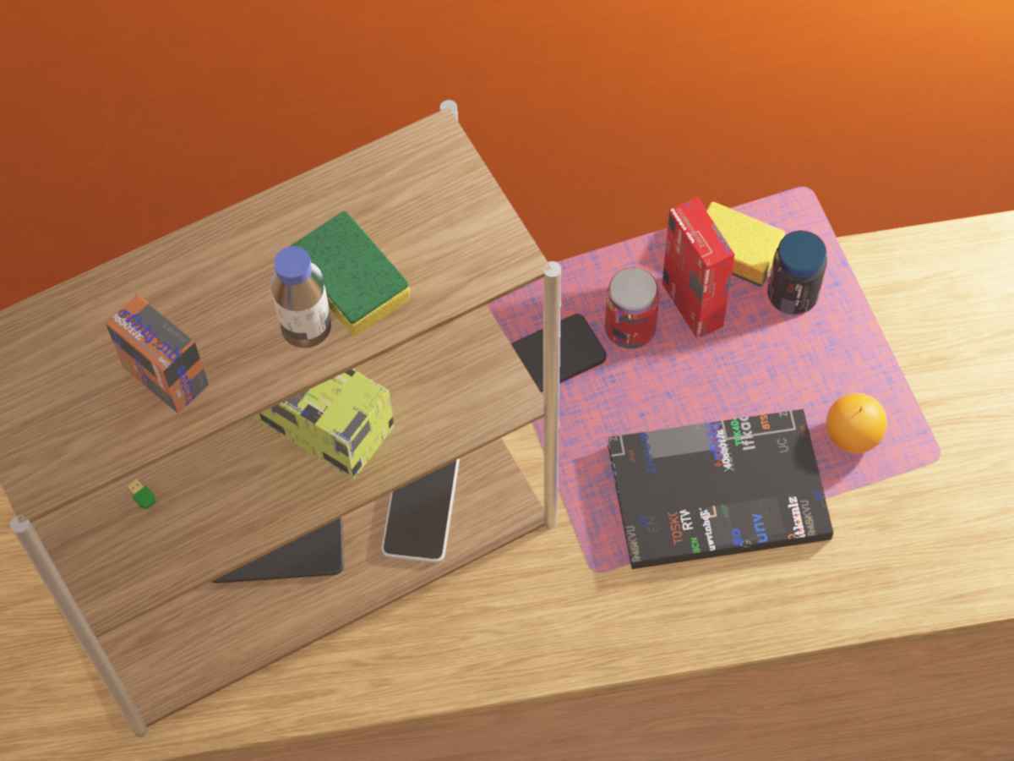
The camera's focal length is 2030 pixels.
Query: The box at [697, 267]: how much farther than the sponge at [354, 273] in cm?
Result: 52
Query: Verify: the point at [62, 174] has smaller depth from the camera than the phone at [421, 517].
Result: no
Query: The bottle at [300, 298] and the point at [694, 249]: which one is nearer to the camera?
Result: bottle at [300, 298]
